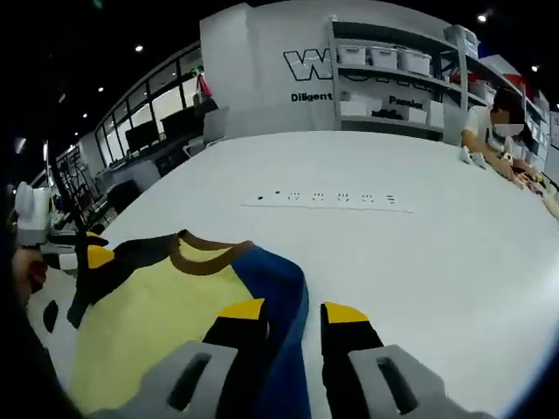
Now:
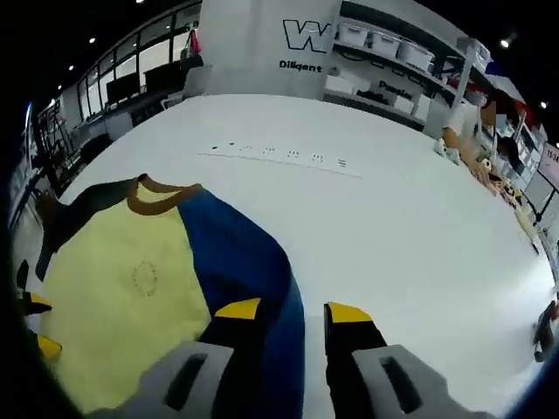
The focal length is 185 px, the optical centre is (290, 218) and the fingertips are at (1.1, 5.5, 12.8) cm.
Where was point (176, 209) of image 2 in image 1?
[231, 269]
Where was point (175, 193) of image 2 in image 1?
[226, 250]
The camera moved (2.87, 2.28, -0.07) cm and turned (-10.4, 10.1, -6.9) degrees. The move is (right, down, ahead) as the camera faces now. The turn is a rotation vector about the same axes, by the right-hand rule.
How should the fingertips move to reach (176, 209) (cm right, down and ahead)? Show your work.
Same point in image 1: (231, 269)
Lens distortion: too large to triangulate
Depth ≈ 18.4 cm
Right of the camera ≈ -13.1 cm
Down from the camera ≈ -1.0 cm
From the fingertips = (right, down, depth) − fingertips = (-13.1, -1.0, 18.4) − (1.1, 5.5, 12.8) = (-14.2, -6.5, 5.6) cm
Would the fingertips close on that exact spot? no
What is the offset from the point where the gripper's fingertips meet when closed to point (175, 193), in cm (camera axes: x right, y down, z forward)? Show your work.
Same point in image 1: (226, 250)
Lens distortion: too large to triangulate
Depth ≈ 20.0 cm
Right of the camera ≈ -14.5 cm
Down from the camera ≈ -3.2 cm
From the fingertips = (right, down, depth) − fingertips = (-14.5, -3.2, 20.0) − (1.1, 5.5, 12.8) = (-15.6, -8.7, 7.2) cm
Would the fingertips close on that exact spot? no
